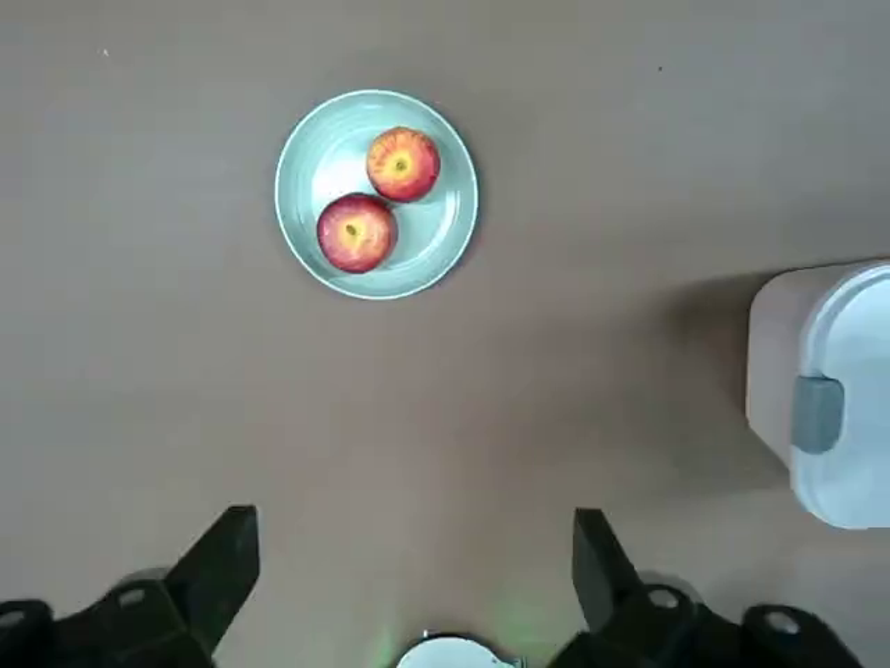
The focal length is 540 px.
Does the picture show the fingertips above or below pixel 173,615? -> Above
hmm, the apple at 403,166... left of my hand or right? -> Left
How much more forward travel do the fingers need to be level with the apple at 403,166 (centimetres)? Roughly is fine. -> 35 cm
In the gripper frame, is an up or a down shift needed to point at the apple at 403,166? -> Up
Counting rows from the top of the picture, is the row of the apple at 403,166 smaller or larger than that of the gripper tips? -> Smaller
